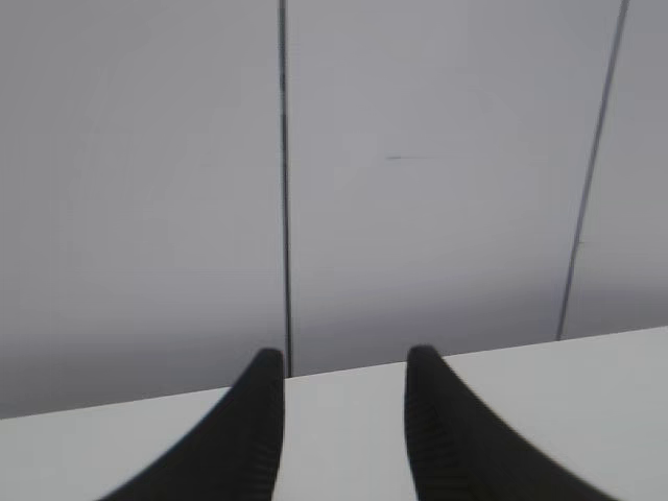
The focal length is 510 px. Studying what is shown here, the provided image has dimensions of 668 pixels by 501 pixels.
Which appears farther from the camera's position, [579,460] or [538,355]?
[538,355]

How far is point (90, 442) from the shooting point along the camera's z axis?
470 millimetres

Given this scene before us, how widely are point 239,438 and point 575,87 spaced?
0.591 m

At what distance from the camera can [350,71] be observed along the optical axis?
1.664 ft

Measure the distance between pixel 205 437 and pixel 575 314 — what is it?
2.305 feet

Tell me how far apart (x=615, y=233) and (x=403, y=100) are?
339 mm

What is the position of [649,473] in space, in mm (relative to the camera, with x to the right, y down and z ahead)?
(256, 195, 419)

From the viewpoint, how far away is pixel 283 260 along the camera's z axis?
566mm

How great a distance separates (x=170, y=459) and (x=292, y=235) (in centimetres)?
48.4

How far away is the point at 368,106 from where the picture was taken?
52.4cm

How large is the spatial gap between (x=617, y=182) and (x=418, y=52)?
0.305m

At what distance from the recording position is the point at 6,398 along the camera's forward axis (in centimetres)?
55.0

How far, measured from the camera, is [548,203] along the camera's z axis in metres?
0.614

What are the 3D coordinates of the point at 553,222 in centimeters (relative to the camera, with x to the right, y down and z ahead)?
(26.7, -1.3, 62.7)

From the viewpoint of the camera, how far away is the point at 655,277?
0.695 m

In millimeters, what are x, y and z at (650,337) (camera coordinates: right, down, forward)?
(363, 120, 595)

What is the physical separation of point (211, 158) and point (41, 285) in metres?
0.213

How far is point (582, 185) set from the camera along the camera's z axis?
2.018 feet

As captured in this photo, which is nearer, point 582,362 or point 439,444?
point 439,444

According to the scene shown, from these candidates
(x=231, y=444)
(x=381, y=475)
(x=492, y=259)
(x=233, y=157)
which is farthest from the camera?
(x=492, y=259)

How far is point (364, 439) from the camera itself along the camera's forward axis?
0.460 metres

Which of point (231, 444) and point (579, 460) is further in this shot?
point (579, 460)

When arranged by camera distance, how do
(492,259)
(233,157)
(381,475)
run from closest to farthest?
(381,475) → (233,157) → (492,259)
